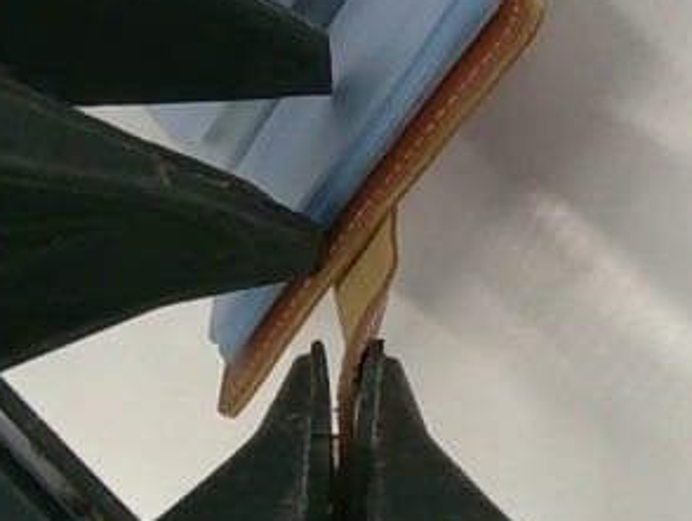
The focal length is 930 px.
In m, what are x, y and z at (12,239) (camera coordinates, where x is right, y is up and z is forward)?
(-0.048, 0.003, 0.136)

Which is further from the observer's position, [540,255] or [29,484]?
[29,484]

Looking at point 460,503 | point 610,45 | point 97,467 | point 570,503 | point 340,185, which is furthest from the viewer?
point 97,467

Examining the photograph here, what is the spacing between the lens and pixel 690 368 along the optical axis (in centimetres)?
19.6

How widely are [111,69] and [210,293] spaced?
0.158 feet

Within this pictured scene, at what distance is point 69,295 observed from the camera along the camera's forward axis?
0.151 m

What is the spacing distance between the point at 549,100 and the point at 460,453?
91mm

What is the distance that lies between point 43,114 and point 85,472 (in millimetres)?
210

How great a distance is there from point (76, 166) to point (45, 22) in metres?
0.049

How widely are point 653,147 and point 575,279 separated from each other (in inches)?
1.35

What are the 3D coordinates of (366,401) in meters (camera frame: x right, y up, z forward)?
(0.003, -0.018, 0.120)

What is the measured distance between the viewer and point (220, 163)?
217 millimetres

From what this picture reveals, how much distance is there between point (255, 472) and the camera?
0.316ft

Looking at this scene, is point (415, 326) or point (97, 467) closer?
point (415, 326)

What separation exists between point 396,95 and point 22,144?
0.204 feet

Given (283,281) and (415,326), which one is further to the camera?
(415,326)

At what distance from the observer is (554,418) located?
0.216 metres

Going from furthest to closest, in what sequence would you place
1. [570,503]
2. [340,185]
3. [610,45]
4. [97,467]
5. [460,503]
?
[97,467]
[570,503]
[610,45]
[340,185]
[460,503]

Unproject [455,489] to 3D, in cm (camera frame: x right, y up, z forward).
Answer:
(1.1, -2.2, 9.0)

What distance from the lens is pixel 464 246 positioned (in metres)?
0.217

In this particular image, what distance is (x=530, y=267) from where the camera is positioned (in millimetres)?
209

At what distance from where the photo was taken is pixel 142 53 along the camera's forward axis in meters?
0.172

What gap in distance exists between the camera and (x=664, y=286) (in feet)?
0.638
